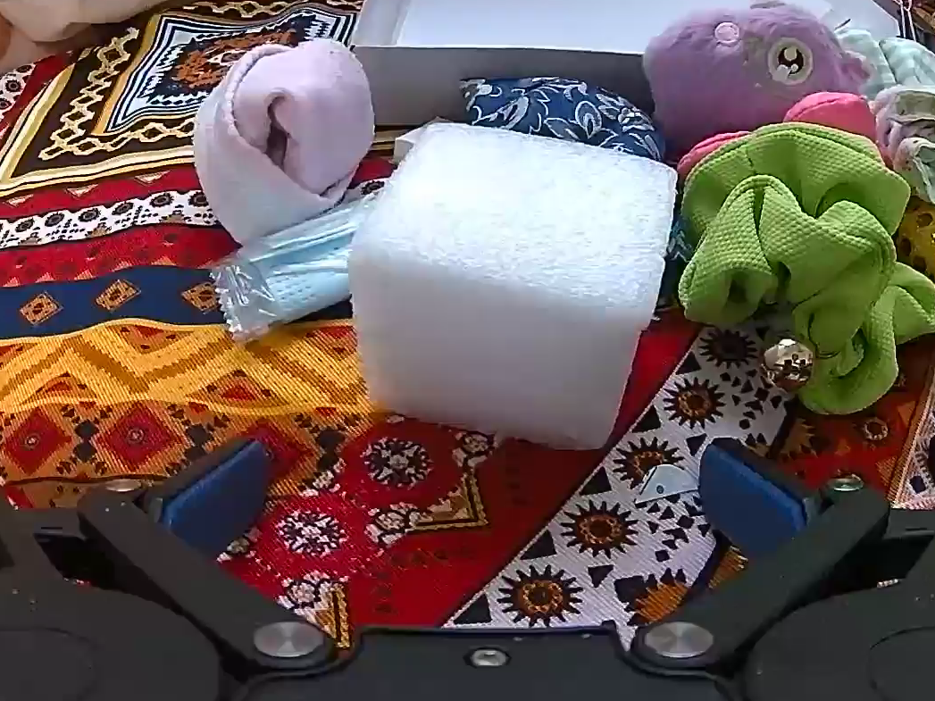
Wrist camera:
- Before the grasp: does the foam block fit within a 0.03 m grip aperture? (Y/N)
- N
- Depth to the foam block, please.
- approx. 0.125 m
